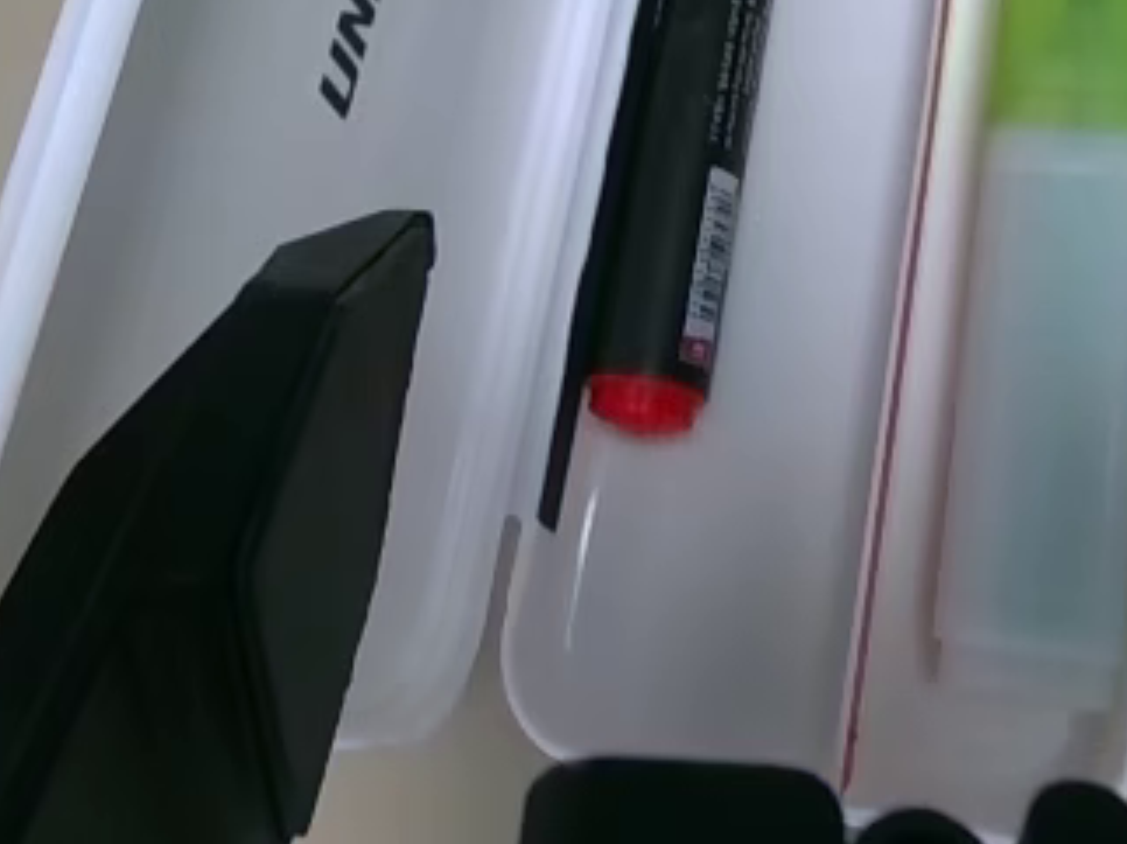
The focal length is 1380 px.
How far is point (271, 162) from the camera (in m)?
0.16
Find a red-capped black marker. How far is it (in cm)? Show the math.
Location: (649, 372)
Opposite edges: (654, 56), (757, 74)
Size in pixels = sqrt((757 - 654)^2 + (74 - 56)^2) = 105 px
Real size ≈ 1.6 cm
Distance from the camera = focal length * real size / size in pixels = 1380 * 1.6 / 105 = 21.0 cm
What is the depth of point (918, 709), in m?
0.19
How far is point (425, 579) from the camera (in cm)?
18.3
